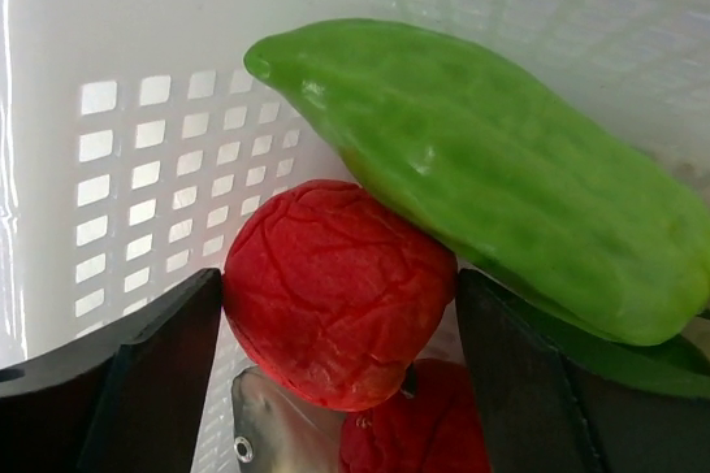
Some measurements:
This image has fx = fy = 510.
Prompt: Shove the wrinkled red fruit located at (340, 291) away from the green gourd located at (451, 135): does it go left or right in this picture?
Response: Left.

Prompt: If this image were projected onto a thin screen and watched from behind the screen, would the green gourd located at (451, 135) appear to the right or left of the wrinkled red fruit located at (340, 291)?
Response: Left.

